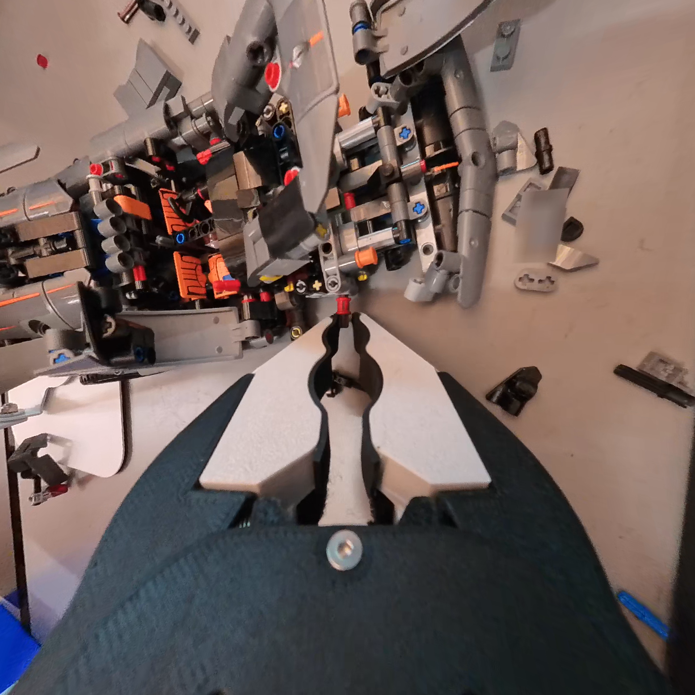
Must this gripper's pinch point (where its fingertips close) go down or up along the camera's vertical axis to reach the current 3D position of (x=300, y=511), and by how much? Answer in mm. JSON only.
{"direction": "down", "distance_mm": 113}

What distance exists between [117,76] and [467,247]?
27.4 centimetres

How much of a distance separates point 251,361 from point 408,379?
0.119 m

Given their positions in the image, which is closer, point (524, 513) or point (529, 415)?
point (524, 513)

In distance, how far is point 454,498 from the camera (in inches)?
2.39

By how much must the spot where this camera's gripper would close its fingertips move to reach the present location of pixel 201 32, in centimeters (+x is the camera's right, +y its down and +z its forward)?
(-8.9, -17.6, 2.5)

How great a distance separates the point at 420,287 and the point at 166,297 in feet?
0.421

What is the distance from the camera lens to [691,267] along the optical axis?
0.106 m

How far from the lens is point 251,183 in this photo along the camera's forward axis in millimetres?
122

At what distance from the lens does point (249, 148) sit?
12.0cm

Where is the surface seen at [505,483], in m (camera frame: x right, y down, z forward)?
(0.034, 0.029, 0.063)

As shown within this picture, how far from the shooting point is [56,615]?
29.0cm

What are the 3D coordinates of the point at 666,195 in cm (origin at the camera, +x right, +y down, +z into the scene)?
(11.7, -5.6, 10.7)

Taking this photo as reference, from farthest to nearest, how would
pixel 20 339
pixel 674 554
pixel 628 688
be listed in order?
1. pixel 20 339
2. pixel 674 554
3. pixel 628 688

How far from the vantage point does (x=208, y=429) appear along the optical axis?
0.075m

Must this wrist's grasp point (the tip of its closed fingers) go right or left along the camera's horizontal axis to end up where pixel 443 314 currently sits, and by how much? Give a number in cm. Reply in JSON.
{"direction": "right", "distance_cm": 4.6}

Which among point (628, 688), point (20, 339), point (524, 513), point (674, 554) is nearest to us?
point (628, 688)

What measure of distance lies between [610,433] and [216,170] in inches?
7.87

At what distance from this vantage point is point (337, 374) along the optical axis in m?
0.156

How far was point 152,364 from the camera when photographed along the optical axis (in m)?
0.109

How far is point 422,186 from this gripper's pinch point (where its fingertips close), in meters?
0.068

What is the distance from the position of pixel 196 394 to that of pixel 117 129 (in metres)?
0.150

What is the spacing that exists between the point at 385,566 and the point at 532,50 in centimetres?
18.5

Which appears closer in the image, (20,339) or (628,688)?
(628,688)

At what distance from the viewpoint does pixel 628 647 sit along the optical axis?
42mm

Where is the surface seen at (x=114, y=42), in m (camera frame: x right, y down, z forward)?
(-0.162, -0.213, 0.204)

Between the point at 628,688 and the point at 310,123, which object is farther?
the point at 310,123
